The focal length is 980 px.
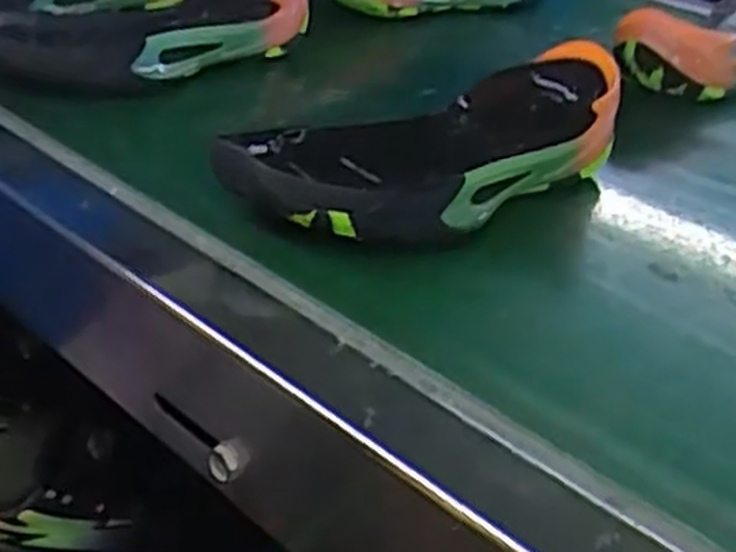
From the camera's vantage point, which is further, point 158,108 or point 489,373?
point 158,108

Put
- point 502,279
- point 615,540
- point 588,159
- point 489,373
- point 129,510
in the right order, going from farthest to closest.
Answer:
point 129,510 → point 588,159 → point 502,279 → point 489,373 → point 615,540

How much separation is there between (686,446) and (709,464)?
0.010 meters

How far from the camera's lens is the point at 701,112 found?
2.191 ft

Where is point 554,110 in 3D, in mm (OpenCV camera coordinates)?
(108, -95, 566)

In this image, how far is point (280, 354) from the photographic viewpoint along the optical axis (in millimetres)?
376

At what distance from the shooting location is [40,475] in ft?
2.451

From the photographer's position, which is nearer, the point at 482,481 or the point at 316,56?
the point at 482,481

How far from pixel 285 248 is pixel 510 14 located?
1.534 feet

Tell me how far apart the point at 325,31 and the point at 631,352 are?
18.00 inches

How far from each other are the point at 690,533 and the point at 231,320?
0.192 metres

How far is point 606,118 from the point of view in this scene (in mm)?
529

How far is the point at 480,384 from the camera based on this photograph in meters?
0.369

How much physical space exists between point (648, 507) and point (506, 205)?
210 millimetres

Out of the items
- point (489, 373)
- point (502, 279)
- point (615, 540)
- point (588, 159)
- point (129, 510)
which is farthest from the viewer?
point (129, 510)

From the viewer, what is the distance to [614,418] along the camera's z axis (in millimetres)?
364

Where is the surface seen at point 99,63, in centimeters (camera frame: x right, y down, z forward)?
(-15.9, -12.7, 58.1)

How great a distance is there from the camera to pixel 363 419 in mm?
337

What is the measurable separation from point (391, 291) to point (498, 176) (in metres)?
0.095

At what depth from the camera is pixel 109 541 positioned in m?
0.775

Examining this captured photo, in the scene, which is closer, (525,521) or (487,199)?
(525,521)

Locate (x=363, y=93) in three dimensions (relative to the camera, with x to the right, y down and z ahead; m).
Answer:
(-0.003, -0.144, 0.772)

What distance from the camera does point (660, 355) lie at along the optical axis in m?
0.403
